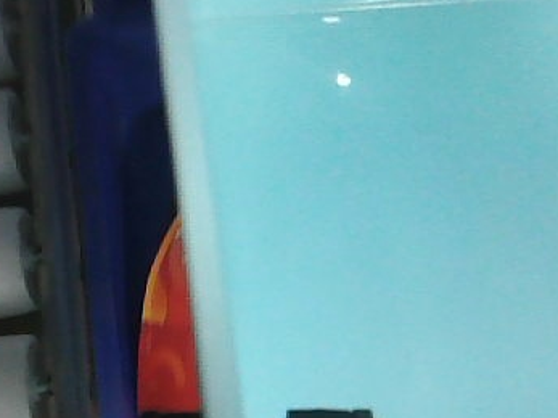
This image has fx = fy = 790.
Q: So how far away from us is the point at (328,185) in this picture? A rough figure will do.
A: 22 centimeters.
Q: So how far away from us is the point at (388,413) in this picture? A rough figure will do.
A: 20 centimeters.
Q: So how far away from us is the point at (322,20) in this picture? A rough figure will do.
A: 23 centimeters.
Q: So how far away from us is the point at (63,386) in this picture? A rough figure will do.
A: 24 centimeters.
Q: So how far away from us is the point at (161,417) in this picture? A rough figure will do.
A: 10 centimeters.
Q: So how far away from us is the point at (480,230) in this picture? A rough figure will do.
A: 21 centimeters.
